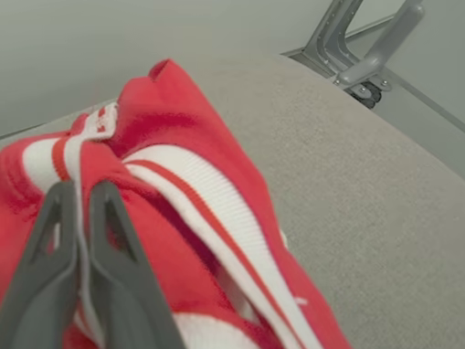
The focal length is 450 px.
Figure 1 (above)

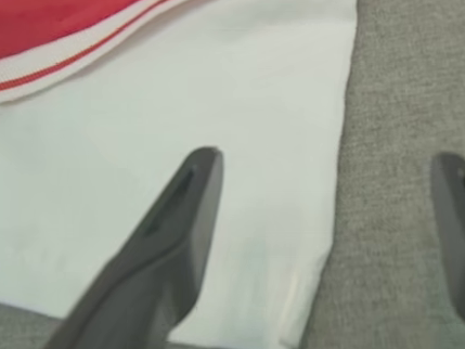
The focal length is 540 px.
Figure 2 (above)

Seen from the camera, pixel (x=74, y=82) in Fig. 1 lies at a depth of 75.1 cm.
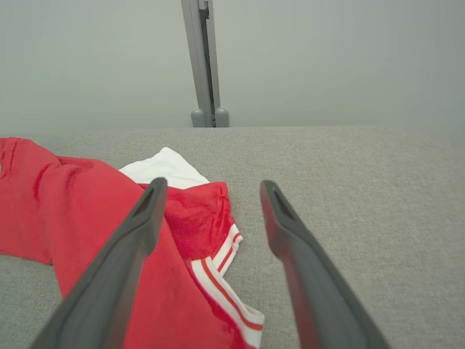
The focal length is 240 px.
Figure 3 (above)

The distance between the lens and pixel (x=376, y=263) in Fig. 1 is 44.0 cm.
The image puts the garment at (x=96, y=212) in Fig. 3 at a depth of 21.6 cm.
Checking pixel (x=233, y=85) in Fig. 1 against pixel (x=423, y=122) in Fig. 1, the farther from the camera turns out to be pixel (x=423, y=122) in Fig. 1.
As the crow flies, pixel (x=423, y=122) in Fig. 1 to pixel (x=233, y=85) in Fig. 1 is 84.0 cm.
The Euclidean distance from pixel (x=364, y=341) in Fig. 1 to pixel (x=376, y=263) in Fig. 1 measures 8.0 cm.
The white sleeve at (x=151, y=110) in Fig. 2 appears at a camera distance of 16.7 cm.
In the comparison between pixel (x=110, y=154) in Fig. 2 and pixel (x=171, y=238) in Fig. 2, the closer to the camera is pixel (x=171, y=238) in Fig. 2.
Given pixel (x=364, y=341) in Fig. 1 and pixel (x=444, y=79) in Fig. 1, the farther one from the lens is pixel (x=444, y=79) in Fig. 1.
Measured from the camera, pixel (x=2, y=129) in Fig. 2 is 17.7 cm away.
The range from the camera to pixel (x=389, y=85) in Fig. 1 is 129.5 cm.
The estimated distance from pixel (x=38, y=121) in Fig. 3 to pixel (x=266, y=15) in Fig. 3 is 77.8 cm.
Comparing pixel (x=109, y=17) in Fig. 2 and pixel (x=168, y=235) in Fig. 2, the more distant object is pixel (x=109, y=17) in Fig. 2.
